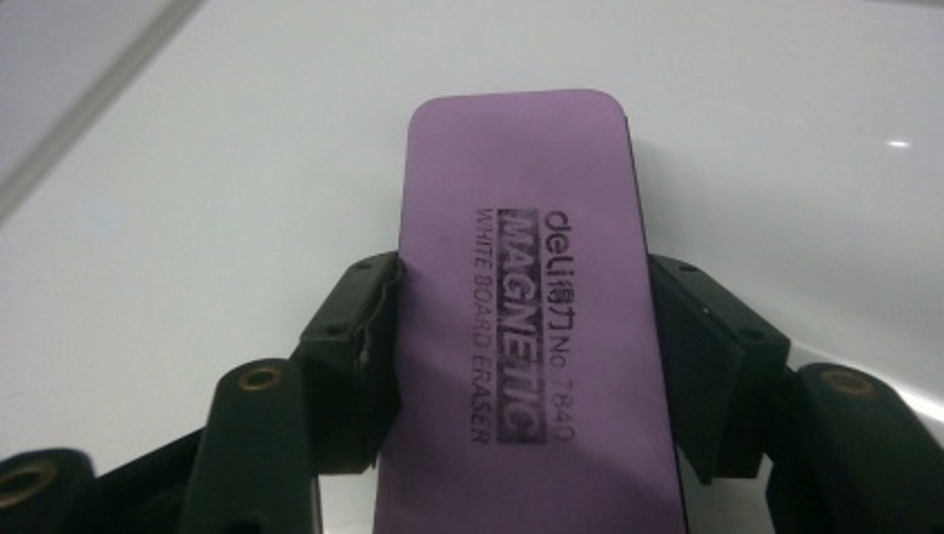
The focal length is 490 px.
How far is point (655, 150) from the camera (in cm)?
13.6
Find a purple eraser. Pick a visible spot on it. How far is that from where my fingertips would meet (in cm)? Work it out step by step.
Where the fingertips would meet: at (509, 294), depth: about 11.2 cm
Purple eraser: at (528, 450), depth: about 7.6 cm
Ahead = object depth - fingertip depth = 7.6 - 11.2 = -3.6 cm
Right of the fingertips: about 0.0 cm
Down from the fingertips: about 2.2 cm
Total distance = sqrt(ahead^2 + right^2 + down^2) = sqrt((-3.6)^2 + 0.0^2 + 2.2^2) = 4.2 cm
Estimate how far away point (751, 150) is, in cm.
13.0
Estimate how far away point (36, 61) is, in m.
0.247
